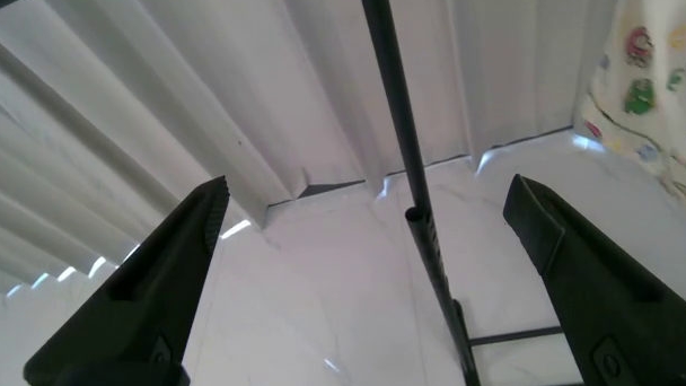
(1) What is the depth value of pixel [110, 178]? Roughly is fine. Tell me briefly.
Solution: Close to 128 cm.
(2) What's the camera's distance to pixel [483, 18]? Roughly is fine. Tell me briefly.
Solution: Its depth is about 107 cm.
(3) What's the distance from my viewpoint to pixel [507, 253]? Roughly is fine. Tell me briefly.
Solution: Somewhere near 116 cm.
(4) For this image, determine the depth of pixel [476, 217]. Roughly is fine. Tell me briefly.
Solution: That's 127 cm.
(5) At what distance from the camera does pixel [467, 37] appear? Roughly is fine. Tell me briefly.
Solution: I'd estimate 109 cm.
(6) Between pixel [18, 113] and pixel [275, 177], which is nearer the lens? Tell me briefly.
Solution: That would be pixel [18, 113].
